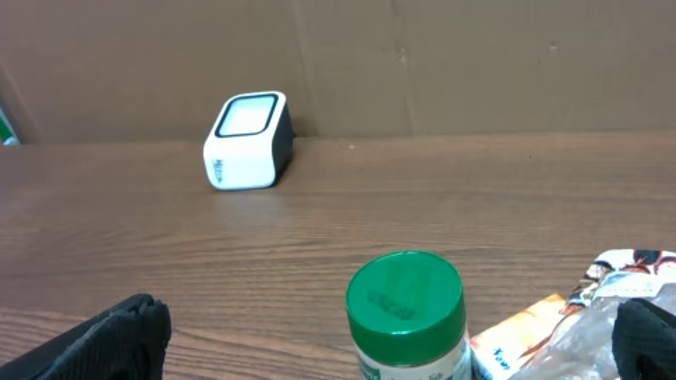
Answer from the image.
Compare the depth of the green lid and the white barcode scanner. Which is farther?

The more distant is the white barcode scanner.

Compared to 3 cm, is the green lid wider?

yep

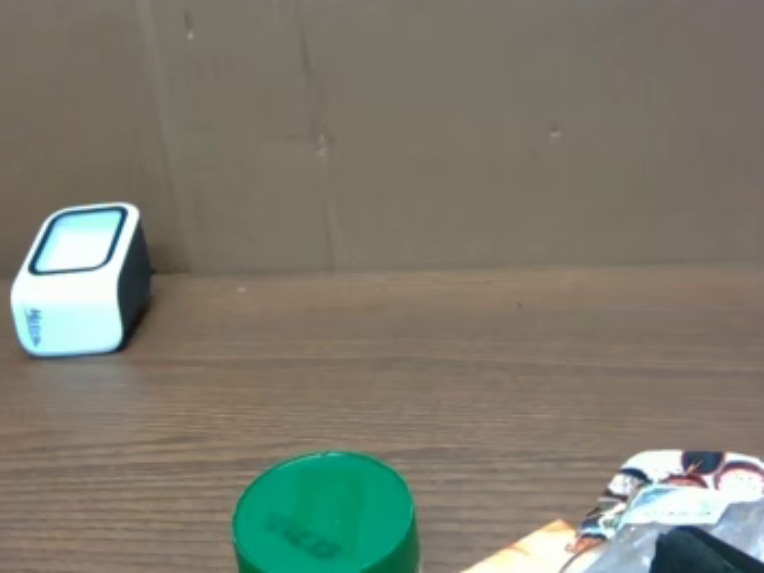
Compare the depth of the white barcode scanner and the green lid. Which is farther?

The more distant is the white barcode scanner.

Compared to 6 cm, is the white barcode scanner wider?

yep

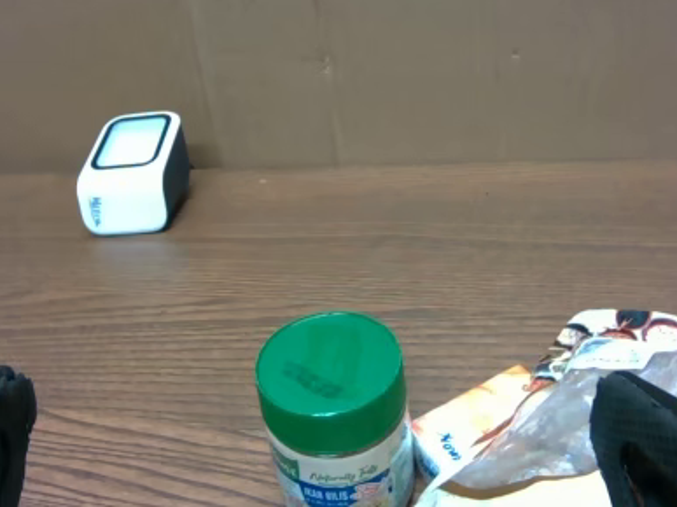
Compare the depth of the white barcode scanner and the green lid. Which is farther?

The more distant is the white barcode scanner.

